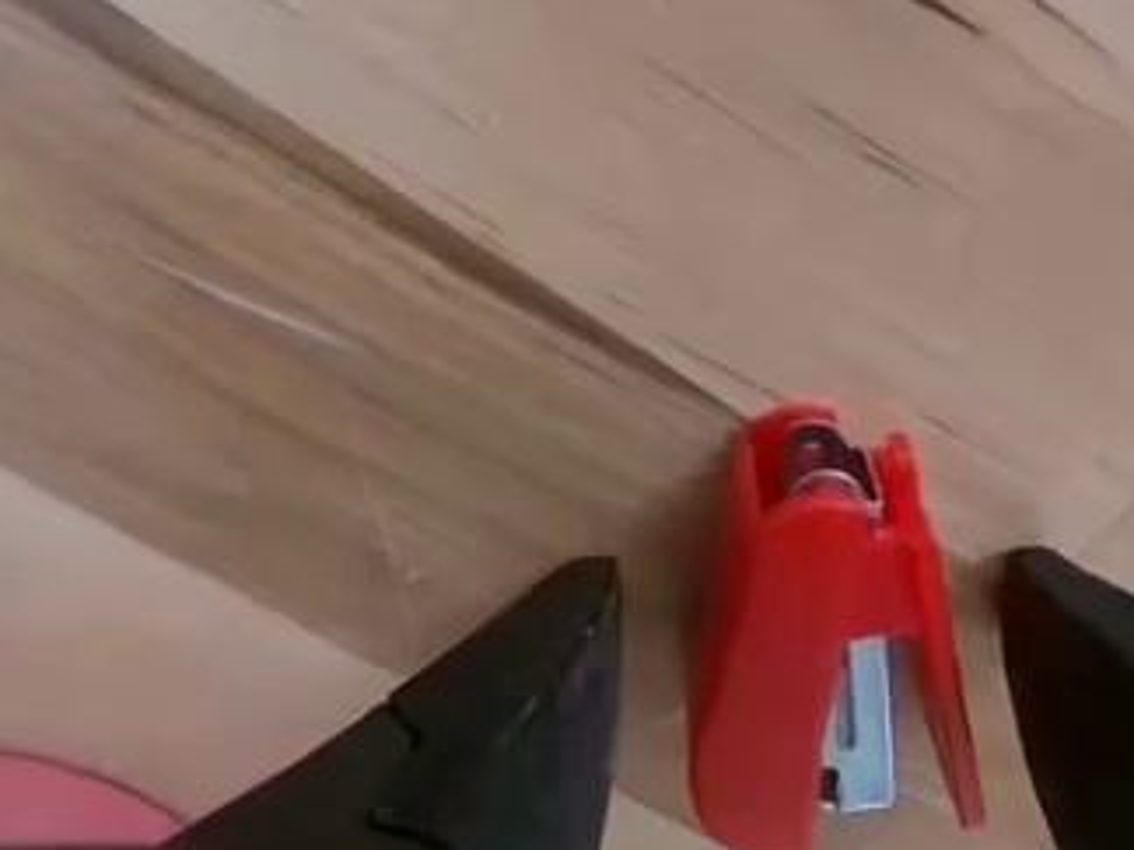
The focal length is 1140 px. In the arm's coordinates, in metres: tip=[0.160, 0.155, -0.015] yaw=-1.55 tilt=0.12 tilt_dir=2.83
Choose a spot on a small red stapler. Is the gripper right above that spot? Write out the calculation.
Small red stapler: at (817, 631)
Where the gripper would land: (837, 598)
Offset right in the image ≈ -0.002 m
Offset up in the image ≈ 0.006 m (measured in the arm's xy plane; from this camera angle, the point appears below the landing spot)
Image right, in the arm's axes = (cos(yaw), sin(yaw)) = (cos(-1.55), sin(-1.55)) = (0.021, -1.000)
Image up, in the arm's axes = (-sin(yaw), cos(yaw)) = (1.000, 0.021)
Move = offset right · image right + offset up · image up = -0.002 · (0.021, -1.000) + 0.006 · (1.000, 0.021) = (0.006, 0.002) m
Target = tip + move = (0.160, 0.155) + (0.006, 0.002) = (0.166, 0.157) m
Length of the move = √(0.006² + 0.002²) = 0.006 m
Lined up (within 0.02 m)? 0.006 < 0.02, so yes
